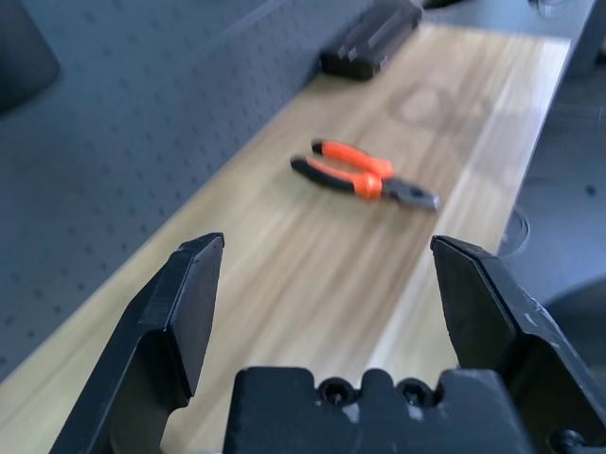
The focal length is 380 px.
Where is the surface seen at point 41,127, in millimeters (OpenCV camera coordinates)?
(-175, -68, 250)

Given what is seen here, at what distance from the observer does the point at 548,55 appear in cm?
50.4

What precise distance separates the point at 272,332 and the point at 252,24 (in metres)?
0.31

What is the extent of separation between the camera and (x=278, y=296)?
305 millimetres

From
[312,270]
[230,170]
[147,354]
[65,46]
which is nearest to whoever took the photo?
[147,354]

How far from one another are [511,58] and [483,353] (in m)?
0.55

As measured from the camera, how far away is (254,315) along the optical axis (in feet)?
0.97

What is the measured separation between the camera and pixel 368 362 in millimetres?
258

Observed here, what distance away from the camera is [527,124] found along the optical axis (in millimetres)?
410

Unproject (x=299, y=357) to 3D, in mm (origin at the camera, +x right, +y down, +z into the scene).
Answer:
(-1, 93, 268)

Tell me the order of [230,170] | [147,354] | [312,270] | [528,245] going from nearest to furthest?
[147,354]
[312,270]
[230,170]
[528,245]

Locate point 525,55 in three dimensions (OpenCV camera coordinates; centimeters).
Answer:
(30.8, -23.9, 51.2)

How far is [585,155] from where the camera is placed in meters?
1.19

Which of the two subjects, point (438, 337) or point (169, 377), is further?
point (438, 337)

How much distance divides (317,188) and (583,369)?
322 millimetres

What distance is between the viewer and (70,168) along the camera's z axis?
0.906 feet

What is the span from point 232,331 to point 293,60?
344 millimetres

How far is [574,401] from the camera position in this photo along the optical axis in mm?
67

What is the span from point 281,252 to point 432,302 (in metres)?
0.13

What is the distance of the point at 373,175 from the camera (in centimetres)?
36.8

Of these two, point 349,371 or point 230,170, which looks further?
point 230,170

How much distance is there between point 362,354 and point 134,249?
0.23 metres

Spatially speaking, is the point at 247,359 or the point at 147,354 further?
the point at 247,359
